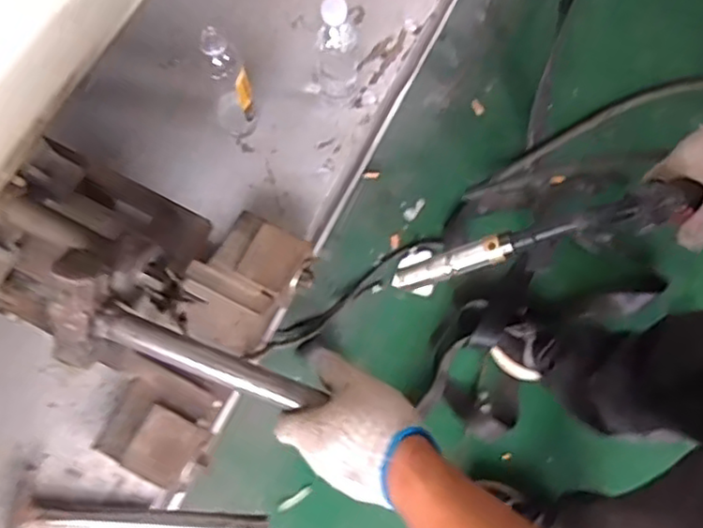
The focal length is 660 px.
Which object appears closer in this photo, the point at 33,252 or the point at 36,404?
the point at 33,252

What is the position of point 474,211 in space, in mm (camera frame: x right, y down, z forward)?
(277, -118, 1483)

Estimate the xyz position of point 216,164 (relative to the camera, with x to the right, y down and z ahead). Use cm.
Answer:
(-19.3, -14.2, 94.2)

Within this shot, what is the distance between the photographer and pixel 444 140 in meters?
1.537

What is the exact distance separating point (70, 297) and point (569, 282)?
1084mm

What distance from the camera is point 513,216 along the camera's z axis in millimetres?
1473

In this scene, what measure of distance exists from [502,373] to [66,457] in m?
0.836

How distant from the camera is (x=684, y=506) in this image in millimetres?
573

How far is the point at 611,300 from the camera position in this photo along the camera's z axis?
4.517 feet

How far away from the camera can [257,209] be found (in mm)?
926

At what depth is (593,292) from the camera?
1384 millimetres

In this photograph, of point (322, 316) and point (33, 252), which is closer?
point (33, 252)

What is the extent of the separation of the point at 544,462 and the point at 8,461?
921 millimetres

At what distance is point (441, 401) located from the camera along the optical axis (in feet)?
4.376

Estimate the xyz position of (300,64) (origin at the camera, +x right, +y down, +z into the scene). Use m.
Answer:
(-0.077, -0.300, 0.987)

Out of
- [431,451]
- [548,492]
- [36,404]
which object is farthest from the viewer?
[548,492]

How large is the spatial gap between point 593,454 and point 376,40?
2.859 ft

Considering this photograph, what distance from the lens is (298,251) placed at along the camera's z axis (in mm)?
852

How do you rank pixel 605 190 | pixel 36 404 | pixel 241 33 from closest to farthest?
pixel 36 404 → pixel 241 33 → pixel 605 190

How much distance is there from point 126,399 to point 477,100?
107.3 cm

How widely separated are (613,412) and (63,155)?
2.990 ft

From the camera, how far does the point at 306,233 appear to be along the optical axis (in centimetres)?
92.7

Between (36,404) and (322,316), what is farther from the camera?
(322,316)
